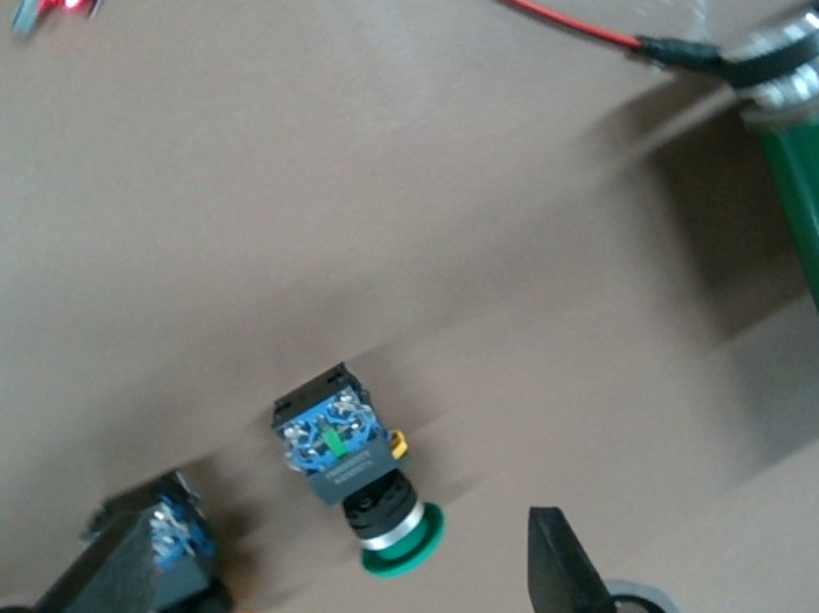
If you tore the picture into two strips with a vertical tear separating the green-capped button at (356, 474) from the yellow-orange button at (199, 605), which strip would the yellow-orange button at (199, 605) be on, the right or left strip?
Answer:
Left
Would shifting the green-capped button at (356, 474) a little to the right in the picture bring it closer to the yellow-orange button at (199, 605) there?
Answer:
No
